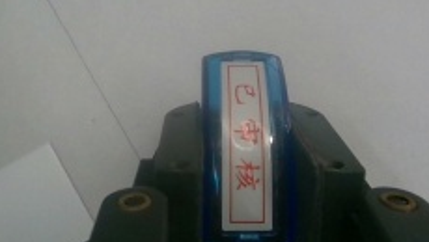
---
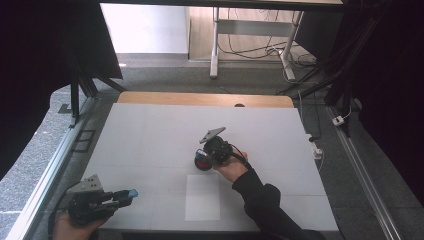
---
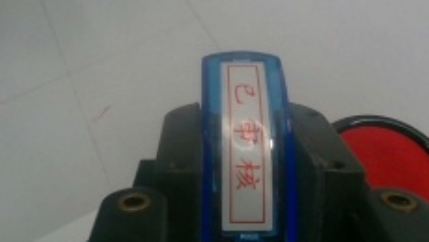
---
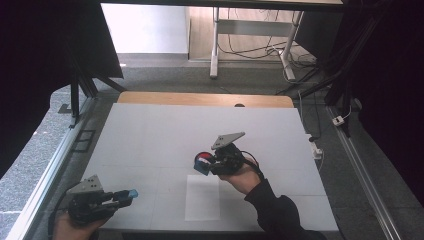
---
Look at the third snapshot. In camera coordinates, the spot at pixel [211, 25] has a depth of 26.5cm.
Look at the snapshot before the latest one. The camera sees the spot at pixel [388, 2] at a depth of 25.9cm.
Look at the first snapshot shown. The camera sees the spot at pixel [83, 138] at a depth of 15.4cm.
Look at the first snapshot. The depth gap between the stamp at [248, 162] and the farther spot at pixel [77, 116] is 7.0cm.
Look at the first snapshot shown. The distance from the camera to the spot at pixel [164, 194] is 7.4cm.
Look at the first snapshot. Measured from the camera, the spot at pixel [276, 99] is 9.1cm away.
